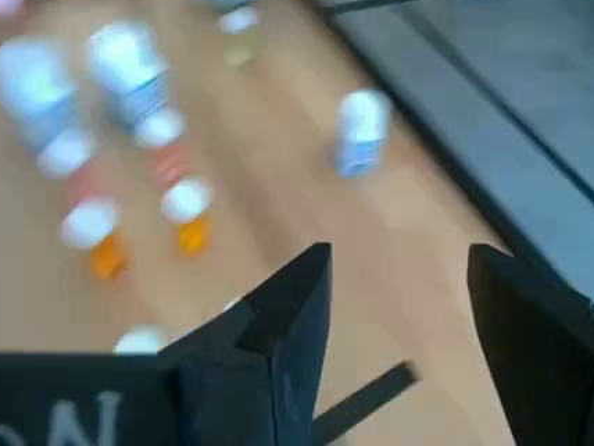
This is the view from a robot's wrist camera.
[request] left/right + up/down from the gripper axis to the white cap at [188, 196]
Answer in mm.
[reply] Left by 129 mm, then down by 56 mm.
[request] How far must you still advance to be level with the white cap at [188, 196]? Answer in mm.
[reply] ~195 mm.
